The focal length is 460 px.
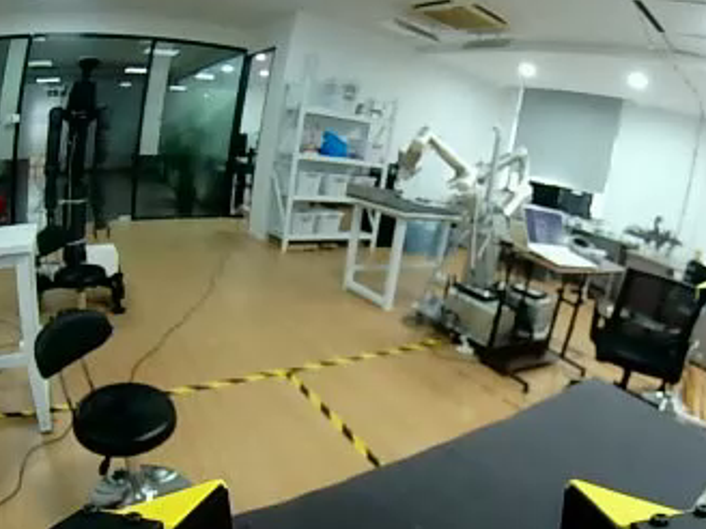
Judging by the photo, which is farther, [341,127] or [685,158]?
[341,127]

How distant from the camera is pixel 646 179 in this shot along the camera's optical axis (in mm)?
3444

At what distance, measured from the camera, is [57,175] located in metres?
2.25

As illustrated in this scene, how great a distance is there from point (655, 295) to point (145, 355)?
2.44m

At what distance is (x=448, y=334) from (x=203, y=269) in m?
1.88

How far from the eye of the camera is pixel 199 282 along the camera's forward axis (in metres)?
3.10

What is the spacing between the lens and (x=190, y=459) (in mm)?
1421

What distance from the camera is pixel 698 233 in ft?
9.75

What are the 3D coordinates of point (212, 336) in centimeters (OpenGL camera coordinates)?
(-76.4, -37.6, -236.1)

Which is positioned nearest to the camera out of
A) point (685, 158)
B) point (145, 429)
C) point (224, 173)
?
point (145, 429)

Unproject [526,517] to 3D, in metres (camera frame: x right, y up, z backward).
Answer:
(0.191, -0.279, -0.425)

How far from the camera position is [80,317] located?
1.11 m

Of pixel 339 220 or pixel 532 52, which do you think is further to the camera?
pixel 339 220

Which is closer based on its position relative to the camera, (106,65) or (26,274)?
(26,274)

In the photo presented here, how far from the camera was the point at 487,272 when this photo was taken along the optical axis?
2720 millimetres

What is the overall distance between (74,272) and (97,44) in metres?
2.99

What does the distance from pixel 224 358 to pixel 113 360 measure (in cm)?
56.7

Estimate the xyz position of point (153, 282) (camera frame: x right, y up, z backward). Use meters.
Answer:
(-1.399, -0.102, -2.994)

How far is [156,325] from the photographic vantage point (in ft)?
7.76

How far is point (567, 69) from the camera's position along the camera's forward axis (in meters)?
3.45

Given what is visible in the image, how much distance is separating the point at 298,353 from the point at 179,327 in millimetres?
694

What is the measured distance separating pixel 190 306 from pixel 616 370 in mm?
2743

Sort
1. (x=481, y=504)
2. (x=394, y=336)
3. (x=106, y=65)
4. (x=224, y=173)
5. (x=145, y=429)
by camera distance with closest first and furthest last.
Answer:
(x=481, y=504) < (x=145, y=429) < (x=394, y=336) < (x=106, y=65) < (x=224, y=173)
